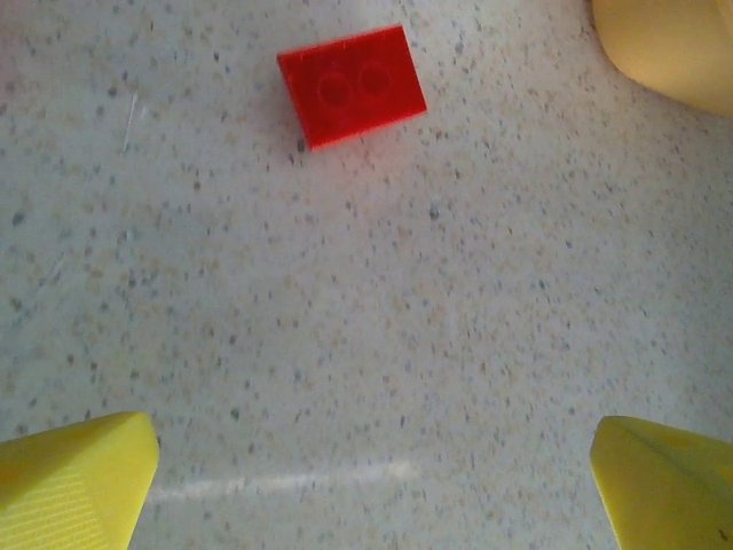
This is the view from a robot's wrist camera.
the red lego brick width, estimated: 3.1 cm
